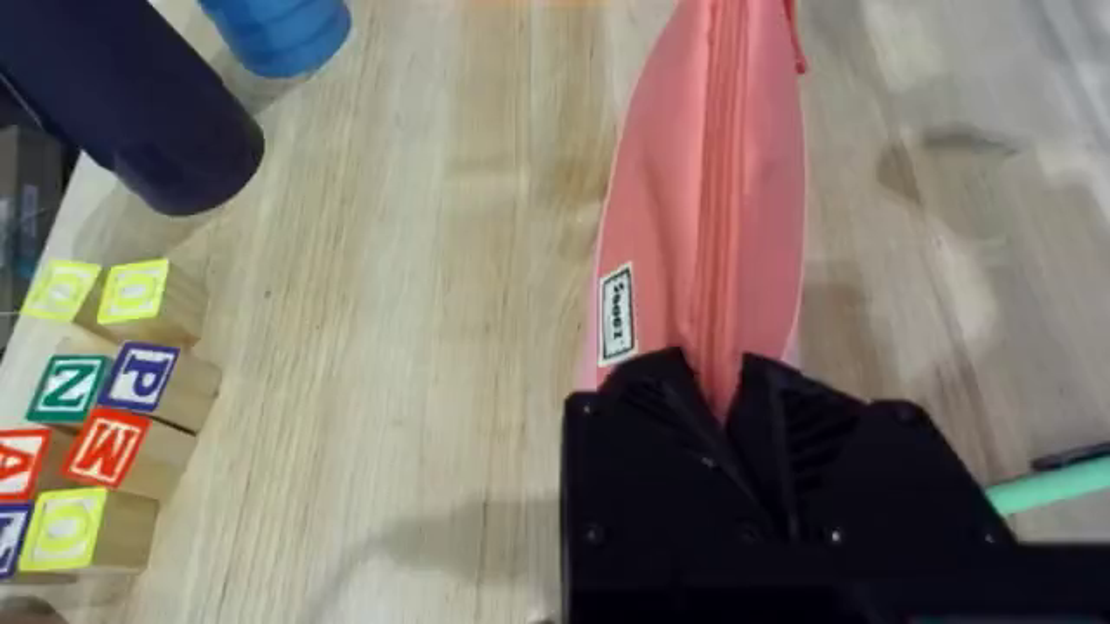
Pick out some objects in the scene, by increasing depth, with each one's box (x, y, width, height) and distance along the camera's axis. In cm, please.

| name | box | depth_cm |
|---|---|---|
| wooden alphabet block | [17, 487, 141, 87] | 24.3 |
| wooden alphabet block | [40, 407, 156, 94] | 25.7 |
| wooden alphabet block | [26, 355, 83, 70] | 27.1 |
| wooden alphabet block | [59, 328, 161, 105] | 27.4 |
| dark navy bottle | [0, 0, 264, 215] | 28.0 |
| wooden alphabet block | [97, 258, 109, 89] | 28.6 |
| wooden alphabet block | [21, 260, 80, 62] | 29.5 |
| blue plastic cup | [199, 0, 151, 78] | 35.8 |

